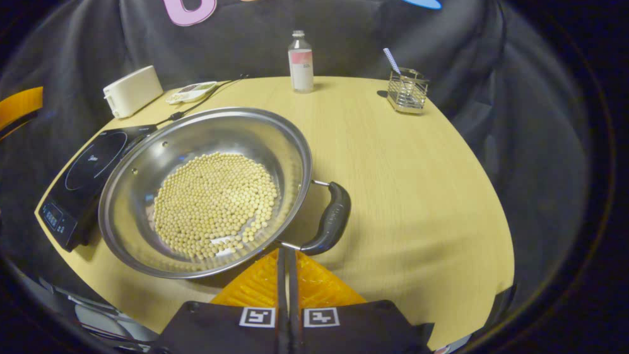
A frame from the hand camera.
- nearer item, pixel <438, 238> vs the bottle located at <301, 61>: Pixel <438, 238>.
- depth reading for pixel <385, 144>: 34.5 cm.
- the bottle located at <301, 61> to pixel <404, 208> dist: 43.9 cm.
- pixel <249, 184> depth estimate: 26.5 cm.
- pixel <265, 231> depth from viewpoint: 21.6 cm.
- pixel <404, 208> range from camera: 25.0 cm.
- camera proximity pixel <342, 226> vs pixel <240, 127>: Pixel <342, 226>.
